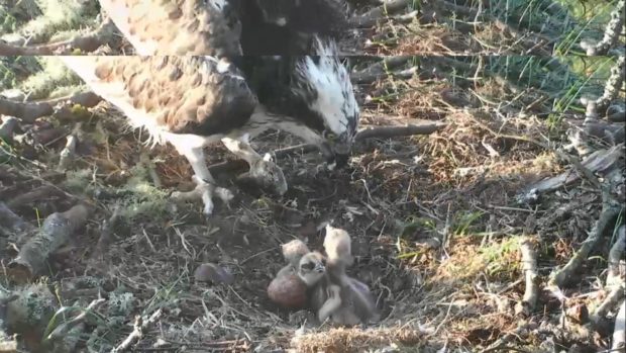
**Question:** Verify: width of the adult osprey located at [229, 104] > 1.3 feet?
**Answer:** No

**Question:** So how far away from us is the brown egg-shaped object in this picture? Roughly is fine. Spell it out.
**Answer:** Five feet

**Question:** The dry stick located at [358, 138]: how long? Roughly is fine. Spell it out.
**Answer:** One foot

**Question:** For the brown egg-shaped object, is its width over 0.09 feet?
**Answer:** Yes

